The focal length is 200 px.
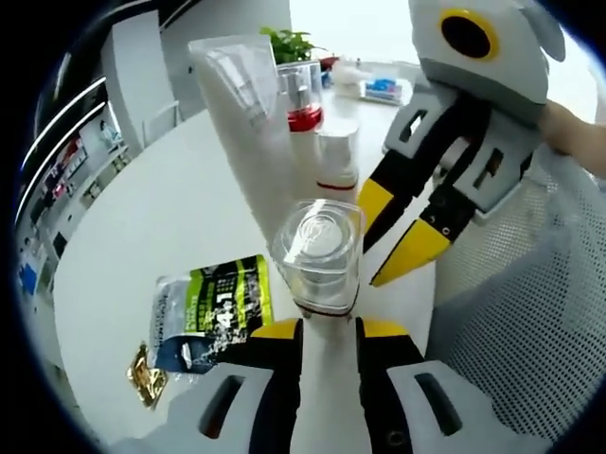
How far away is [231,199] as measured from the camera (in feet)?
0.88

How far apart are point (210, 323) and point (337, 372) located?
12.1 cm

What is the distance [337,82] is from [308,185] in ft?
2.22

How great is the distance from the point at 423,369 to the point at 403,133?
11.7 centimetres

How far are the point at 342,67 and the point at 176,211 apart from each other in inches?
26.99

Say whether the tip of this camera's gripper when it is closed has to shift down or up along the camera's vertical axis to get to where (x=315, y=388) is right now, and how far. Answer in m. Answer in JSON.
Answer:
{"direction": "down", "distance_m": 0.069}

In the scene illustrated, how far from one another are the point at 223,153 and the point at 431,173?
41.4 centimetres

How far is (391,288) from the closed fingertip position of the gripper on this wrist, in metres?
0.08

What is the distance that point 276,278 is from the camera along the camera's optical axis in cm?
18.4

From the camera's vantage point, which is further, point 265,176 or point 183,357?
point 183,357

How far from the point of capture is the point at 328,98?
0.61 m

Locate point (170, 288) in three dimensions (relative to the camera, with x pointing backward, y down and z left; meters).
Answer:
(-0.179, 0.065, 0.177)

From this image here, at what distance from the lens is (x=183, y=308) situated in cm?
16.1

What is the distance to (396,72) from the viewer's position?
0.57 meters

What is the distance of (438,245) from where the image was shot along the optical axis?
0.08 m

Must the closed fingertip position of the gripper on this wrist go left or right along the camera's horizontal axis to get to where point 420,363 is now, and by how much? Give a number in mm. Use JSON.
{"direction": "right", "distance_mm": 39}

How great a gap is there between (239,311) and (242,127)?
15.3 cm

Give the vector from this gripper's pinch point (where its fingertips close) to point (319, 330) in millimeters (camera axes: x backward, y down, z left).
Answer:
(-27, 30, 0)

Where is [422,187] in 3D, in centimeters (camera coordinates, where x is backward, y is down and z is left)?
(-11.0, -2.7, -6.2)

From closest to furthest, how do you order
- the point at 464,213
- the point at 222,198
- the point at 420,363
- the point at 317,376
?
the point at 420,363 → the point at 464,213 → the point at 317,376 → the point at 222,198

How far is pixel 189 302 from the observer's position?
16.6 cm

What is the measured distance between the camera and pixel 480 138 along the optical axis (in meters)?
0.07

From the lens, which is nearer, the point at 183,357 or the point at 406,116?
the point at 406,116

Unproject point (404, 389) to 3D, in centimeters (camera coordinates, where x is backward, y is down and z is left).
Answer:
(-4.4, 4.9, -2.6)

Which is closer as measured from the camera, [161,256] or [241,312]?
[241,312]

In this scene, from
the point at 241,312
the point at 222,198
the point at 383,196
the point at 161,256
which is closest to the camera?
the point at 383,196

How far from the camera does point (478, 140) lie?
7.3cm
